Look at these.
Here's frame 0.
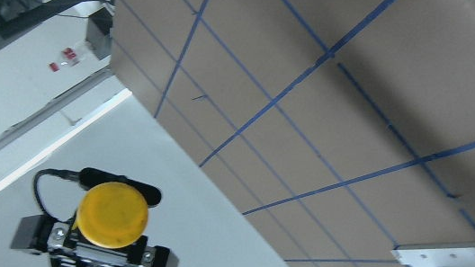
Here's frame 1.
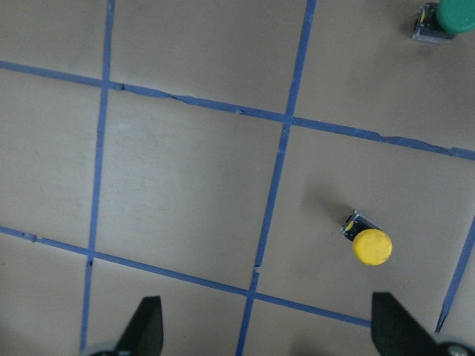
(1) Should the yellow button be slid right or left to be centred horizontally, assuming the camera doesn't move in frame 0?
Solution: right
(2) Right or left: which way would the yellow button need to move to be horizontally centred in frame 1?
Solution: left
